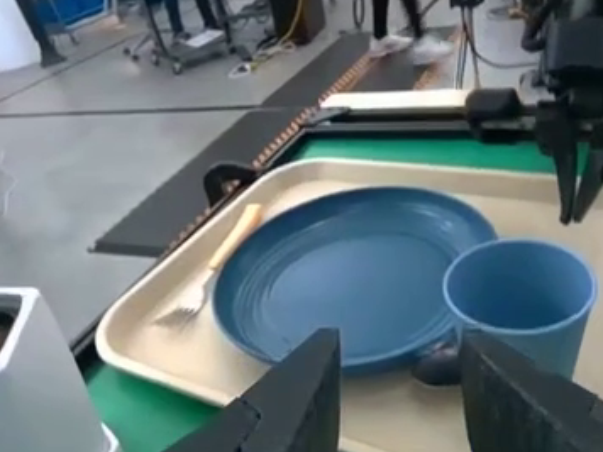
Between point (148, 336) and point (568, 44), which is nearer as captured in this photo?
point (568, 44)

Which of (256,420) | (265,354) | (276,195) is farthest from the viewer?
(276,195)

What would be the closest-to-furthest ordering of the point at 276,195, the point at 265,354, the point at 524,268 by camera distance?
the point at 524,268 → the point at 265,354 → the point at 276,195

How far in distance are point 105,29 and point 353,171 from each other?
6.23 metres

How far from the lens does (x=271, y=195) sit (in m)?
0.74

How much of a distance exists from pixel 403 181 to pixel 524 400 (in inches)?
24.10

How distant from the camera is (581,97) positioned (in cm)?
38.0

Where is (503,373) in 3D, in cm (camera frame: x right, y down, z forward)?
(3.1, 2.2, 8.0)

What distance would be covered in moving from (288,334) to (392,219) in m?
0.18

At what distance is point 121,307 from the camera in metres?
0.56

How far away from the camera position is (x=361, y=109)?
91.5 centimetres

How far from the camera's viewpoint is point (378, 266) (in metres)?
0.53

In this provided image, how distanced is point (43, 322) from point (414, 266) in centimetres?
31.7

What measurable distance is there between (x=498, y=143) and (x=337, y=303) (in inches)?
14.34

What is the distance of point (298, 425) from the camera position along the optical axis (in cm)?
6.5

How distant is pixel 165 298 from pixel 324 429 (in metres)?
0.53

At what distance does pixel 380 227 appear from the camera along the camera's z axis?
585mm

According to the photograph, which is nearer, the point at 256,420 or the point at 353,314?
the point at 256,420

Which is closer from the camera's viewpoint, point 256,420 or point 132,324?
point 256,420

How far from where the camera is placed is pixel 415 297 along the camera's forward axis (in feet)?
1.58

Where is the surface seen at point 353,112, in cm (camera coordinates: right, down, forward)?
(8.8, -18.7, 91.6)

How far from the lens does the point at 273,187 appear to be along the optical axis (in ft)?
2.43

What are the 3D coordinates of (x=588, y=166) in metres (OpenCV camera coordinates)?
(0.217, -0.045, 0.398)
